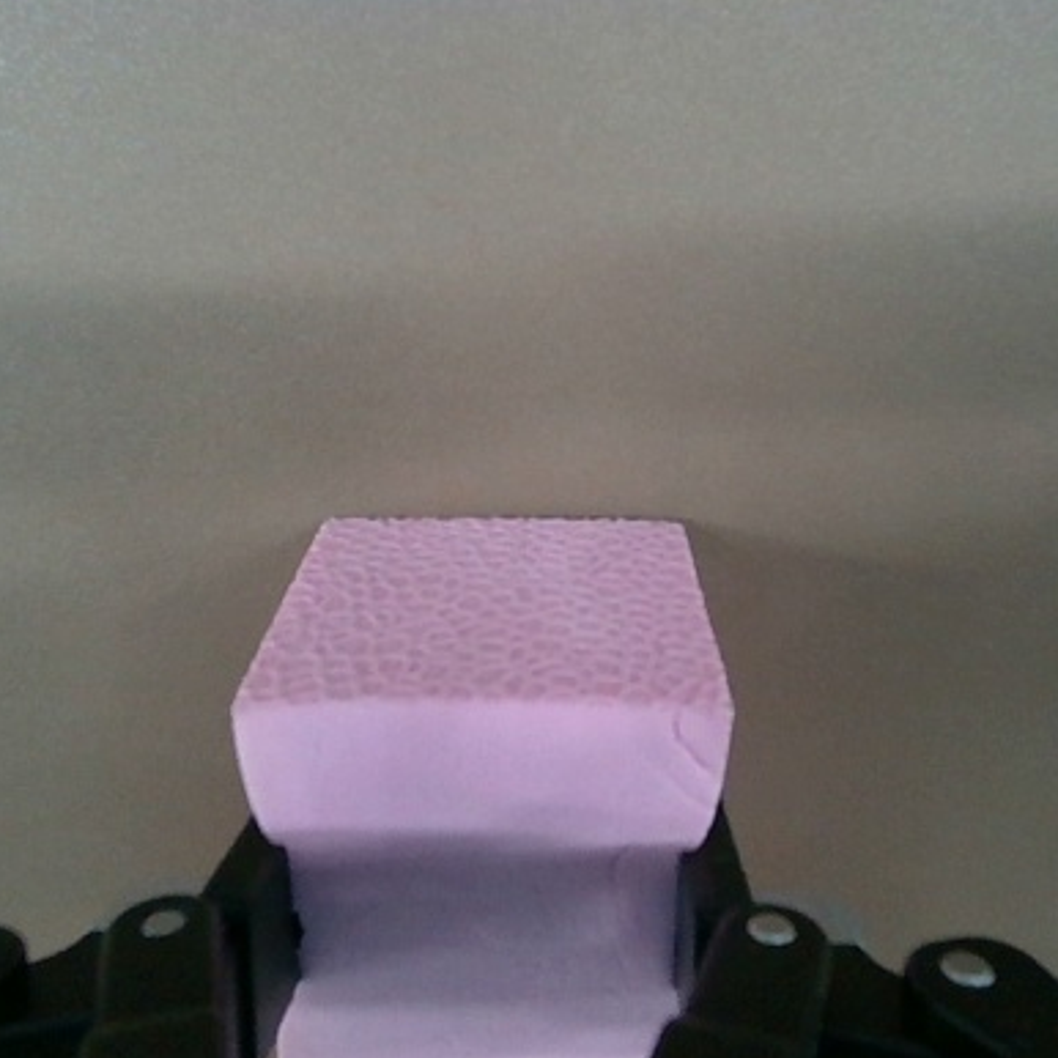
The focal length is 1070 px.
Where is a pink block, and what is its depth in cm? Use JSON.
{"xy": [483, 705], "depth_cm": 12.3}
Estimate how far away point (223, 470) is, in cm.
17.1
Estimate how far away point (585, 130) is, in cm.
15.6
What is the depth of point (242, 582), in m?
0.178
